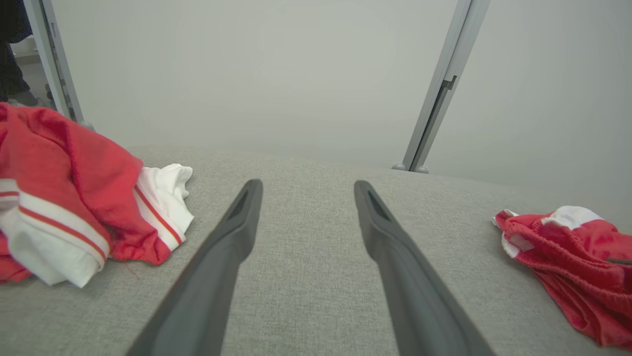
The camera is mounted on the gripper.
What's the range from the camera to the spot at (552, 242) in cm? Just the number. 21.3
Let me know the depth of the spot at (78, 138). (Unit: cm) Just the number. 18.3
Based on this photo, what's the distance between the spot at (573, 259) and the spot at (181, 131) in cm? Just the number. 82.0
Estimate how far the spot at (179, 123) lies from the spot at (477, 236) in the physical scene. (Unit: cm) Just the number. 74.5
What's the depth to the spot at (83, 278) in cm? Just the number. 15.9
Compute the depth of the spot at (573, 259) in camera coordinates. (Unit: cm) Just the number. 19.6
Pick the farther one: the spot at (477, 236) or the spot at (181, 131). spot at (181, 131)
